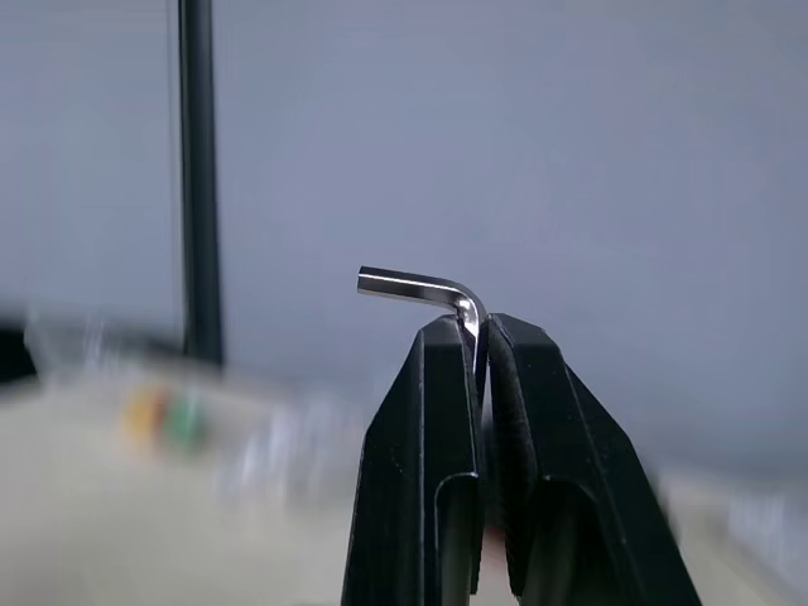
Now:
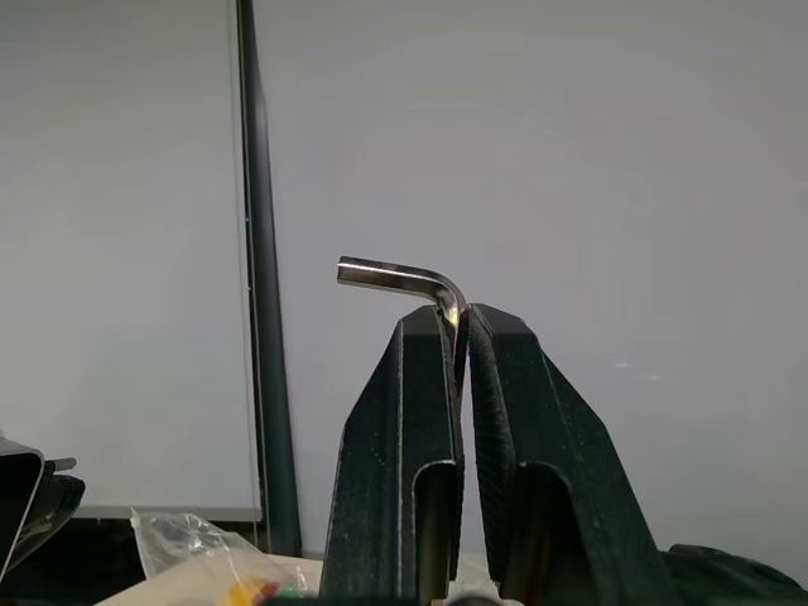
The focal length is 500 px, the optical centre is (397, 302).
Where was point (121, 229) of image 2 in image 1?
out of view
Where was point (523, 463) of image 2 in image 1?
on the gripper
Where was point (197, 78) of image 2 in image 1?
out of view
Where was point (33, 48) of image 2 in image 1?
out of view
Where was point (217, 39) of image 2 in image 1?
out of view
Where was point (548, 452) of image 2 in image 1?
on the gripper
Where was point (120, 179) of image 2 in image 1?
out of view
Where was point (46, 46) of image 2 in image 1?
out of view
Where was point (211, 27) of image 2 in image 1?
out of view
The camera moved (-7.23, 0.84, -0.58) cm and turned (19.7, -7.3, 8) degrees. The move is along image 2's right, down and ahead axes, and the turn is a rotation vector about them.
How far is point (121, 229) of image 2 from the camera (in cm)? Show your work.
In image 1: out of view, so can't triangulate
Depth ~ 83.8 cm
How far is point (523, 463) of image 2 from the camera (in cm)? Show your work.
In image 1: it moves with the camera, so can't triangulate
Depth ~ 6.0 cm
